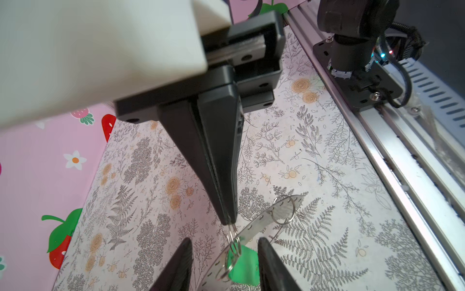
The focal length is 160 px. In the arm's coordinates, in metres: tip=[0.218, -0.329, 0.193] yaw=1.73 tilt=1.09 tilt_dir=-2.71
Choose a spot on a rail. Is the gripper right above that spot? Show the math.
Rail: pixel (392, 151)
Spot straight below the gripper: (283, 256)
Gap right in the picture ≈ 0.177 m
Gap up in the picture ≈ 0.118 m
Picture right, in the arm's axes = (cos(yaw), sin(yaw)) = (cos(1.73), sin(1.73)) = (-0.159, 0.987)
Picture up, in the arm's axes = (-sin(yaw), cos(yaw)) = (-0.987, -0.159)
Move = gap right × picture right + gap up × picture up = 0.177 × (-0.159, 0.987) + 0.118 × (-0.987, -0.159) = (-0.145, 0.156) m
Goal = tip + move = (0.218, -0.329) + (-0.145, 0.156) = (0.073, -0.173) m
Length of the move = √((-0.145)² + 0.156²) = 0.213 m
Lined up (within 0.02 m)? 0.213 ≥ 0.02, so no
